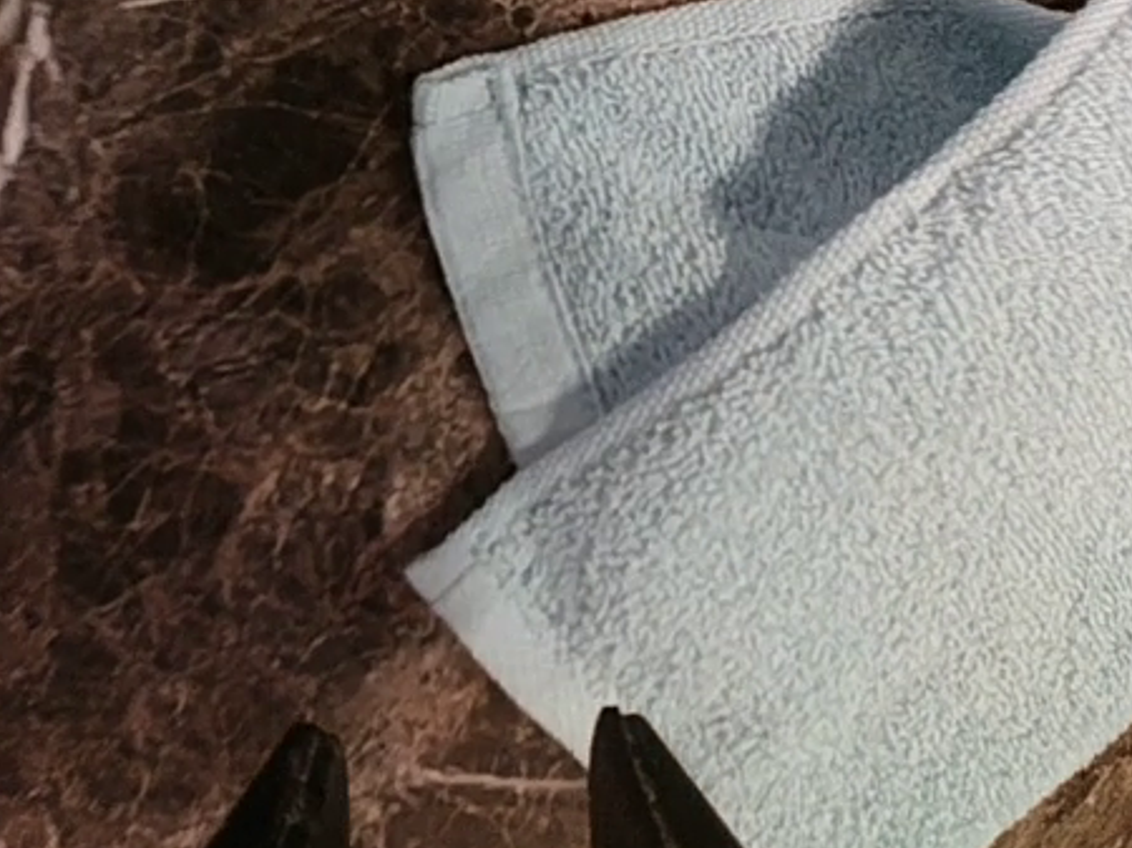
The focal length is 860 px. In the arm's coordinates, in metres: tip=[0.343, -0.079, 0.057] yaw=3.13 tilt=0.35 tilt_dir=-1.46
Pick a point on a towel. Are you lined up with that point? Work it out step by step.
Towel: at (864, 283)
Spot straight below the gripper: (478, 628)
Offset right in the image ≈ 0.056 m
Offset up in the image ≈ 0.054 m
Image right, in the arm's axes = (cos(yaw), sin(yaw)) = (cos(3.13), sin(3.13)) = (-1.000, 0.012)
Image up, in the arm's axes = (-sin(yaw), cos(yaw)) = (-0.012, -1.000)
Move = offset right · image right + offset up · image up = 0.056 · (-1.000, 0.012) + 0.054 · (-0.012, -1.000) = (-0.057, -0.053) m
New position = tip + move = (0.343, -0.079) + (-0.057, -0.053) = (0.286, -0.132) m
Length of the move = √((-0.057)² + (-0.053)²) = 0.078 m
Lined up (within 0.02 m)? 0.078 ≥ 0.02, so no
